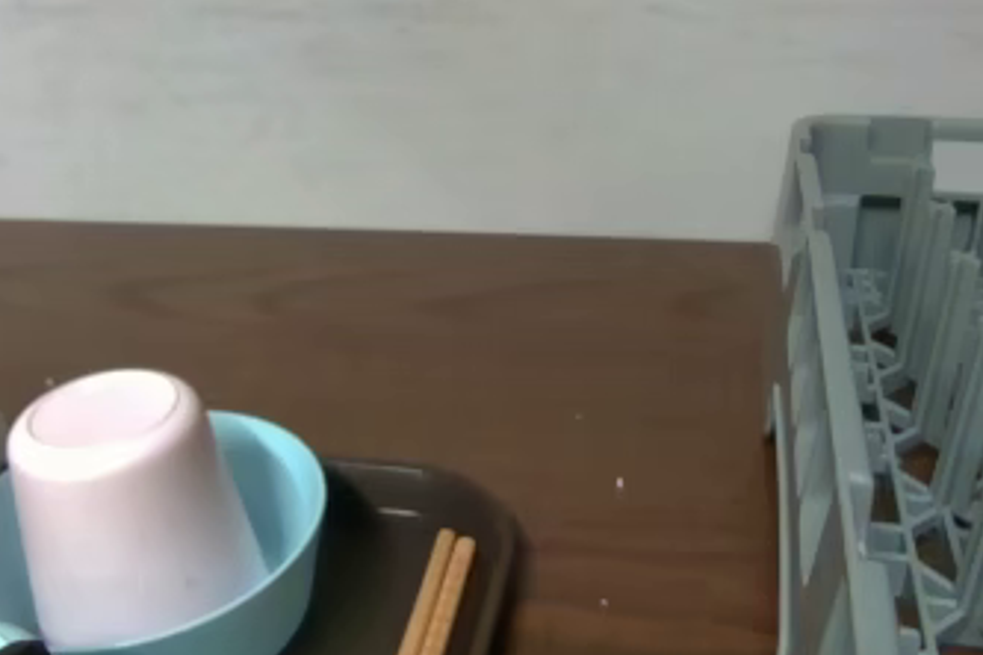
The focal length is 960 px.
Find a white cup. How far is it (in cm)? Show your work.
Position in the image: (134, 517)
Edges: (79, 378), (164, 633)
Apparent size = √((164 - 79)² + (633 - 378)²) = 269 px
Actual size ≈ 8.3 cm
Depth = focal length · actual size / apparent size = 960 · 8.3 / 269 = 29.6 cm
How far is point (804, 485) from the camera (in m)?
0.27
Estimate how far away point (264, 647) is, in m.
0.30
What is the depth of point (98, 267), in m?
0.61
